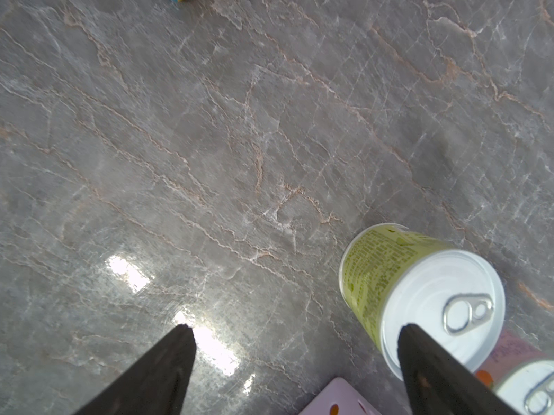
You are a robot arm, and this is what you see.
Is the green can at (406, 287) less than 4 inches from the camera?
nope

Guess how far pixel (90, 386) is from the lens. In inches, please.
6.7

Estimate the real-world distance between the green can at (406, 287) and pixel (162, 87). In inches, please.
7.0

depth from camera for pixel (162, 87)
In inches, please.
5.7

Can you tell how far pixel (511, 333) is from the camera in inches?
6.2

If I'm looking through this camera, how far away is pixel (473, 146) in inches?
6.8

